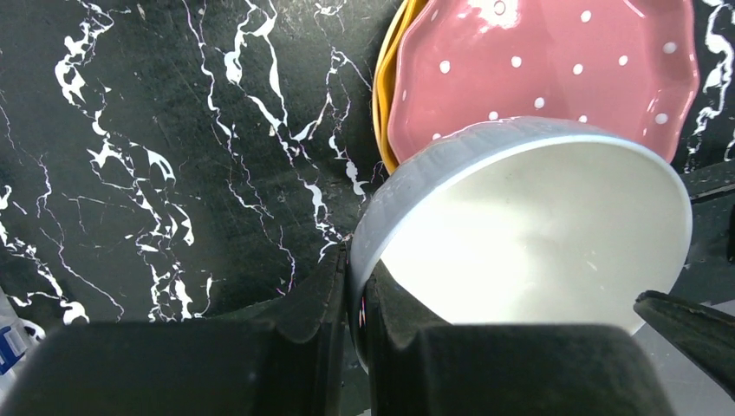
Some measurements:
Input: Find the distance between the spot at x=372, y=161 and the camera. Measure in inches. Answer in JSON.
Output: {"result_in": 11.5}
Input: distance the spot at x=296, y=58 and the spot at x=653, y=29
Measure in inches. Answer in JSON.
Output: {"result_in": 9.0}
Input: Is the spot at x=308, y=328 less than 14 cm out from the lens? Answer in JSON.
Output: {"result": true}
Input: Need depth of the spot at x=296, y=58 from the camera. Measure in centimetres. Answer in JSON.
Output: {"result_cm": 25.9}
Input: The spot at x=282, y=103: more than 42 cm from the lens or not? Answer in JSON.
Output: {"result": false}
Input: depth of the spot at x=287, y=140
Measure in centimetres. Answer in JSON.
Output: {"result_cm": 27.8}
